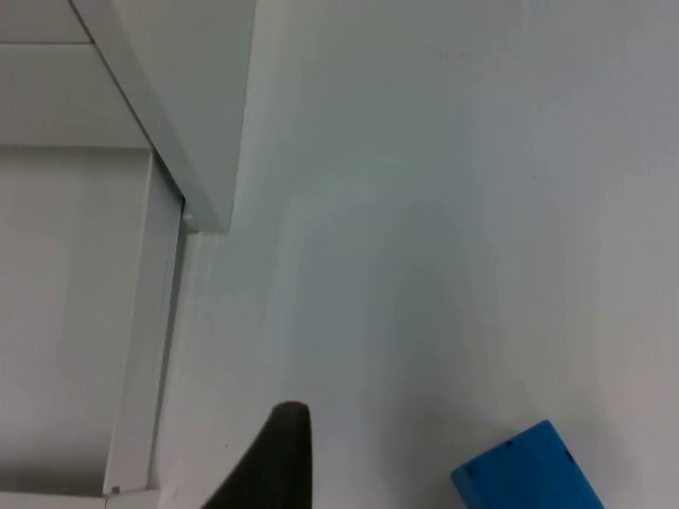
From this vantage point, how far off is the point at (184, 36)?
13 in
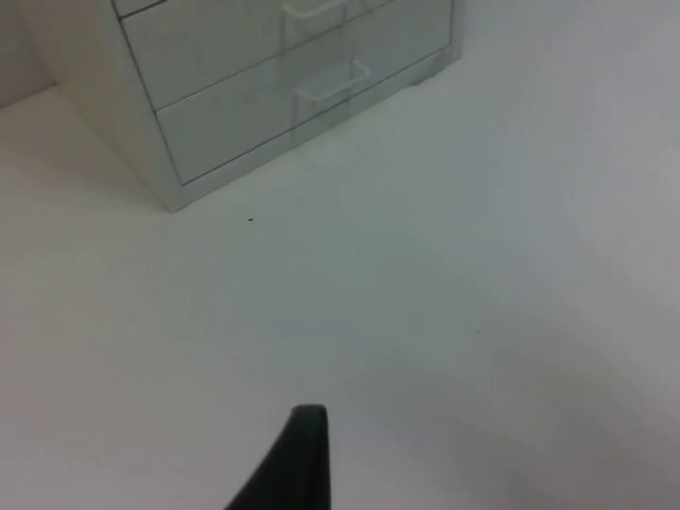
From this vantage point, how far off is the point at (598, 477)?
16 in
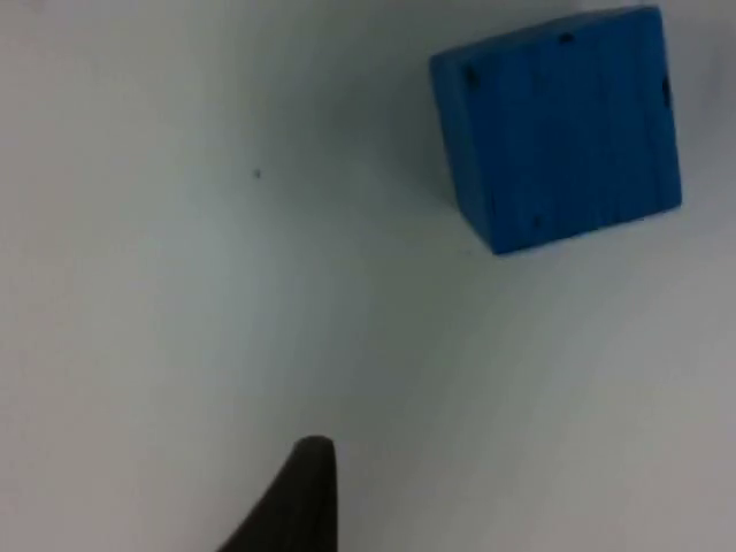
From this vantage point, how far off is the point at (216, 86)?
8 in
